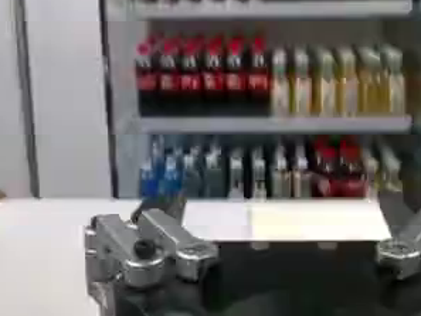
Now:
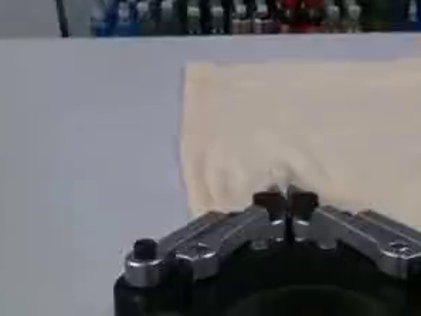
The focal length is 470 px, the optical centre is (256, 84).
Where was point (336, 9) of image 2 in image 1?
[375, 163]
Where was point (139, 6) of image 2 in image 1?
[185, 159]
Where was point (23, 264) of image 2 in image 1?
out of view
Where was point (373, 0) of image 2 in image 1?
[411, 154]
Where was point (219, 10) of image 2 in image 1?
[260, 164]
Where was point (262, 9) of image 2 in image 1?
[303, 163]
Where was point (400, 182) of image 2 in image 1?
out of view
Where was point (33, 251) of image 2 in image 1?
out of view
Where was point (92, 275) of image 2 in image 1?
out of view
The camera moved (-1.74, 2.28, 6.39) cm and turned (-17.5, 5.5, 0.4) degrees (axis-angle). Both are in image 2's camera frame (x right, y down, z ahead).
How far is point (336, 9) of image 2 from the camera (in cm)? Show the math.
Same point in image 1: (375, 163)
Lens distortion: small
With the camera's turn undone = (375, 163) rotated by (17.5, -5.5, -0.4) degrees = (327, 17)
Shift in x = 327 - 336 = -9 px, too small to triangulate
Depth by eye ≈ 146.1 cm
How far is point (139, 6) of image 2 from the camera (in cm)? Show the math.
Same point in image 1: (185, 159)
Lens distortion: small
With the camera's turn undone = (185, 159) rotated by (17.5, -5.5, -0.4) degrees = (138, 15)
Shift in y = 15 - 6 = 9 px, too small to triangulate
Depth by eye ≈ 141.9 cm
